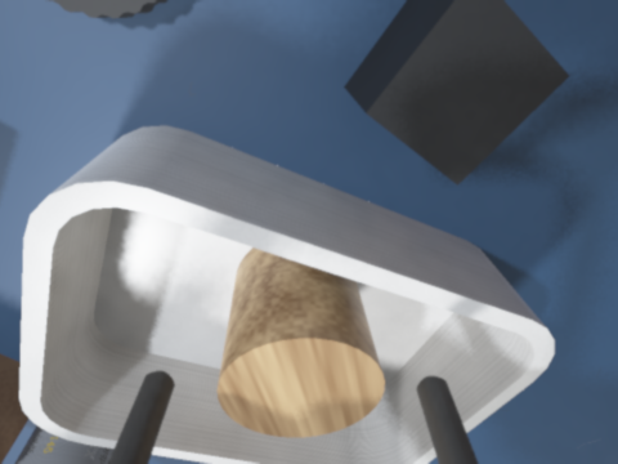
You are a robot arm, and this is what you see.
measured depth of the tray @ (178,293) ... 17 cm
the cylinder @ (296,351) z-depth ... 11 cm
estimated depth of the cube @ (455,80) ... 9 cm
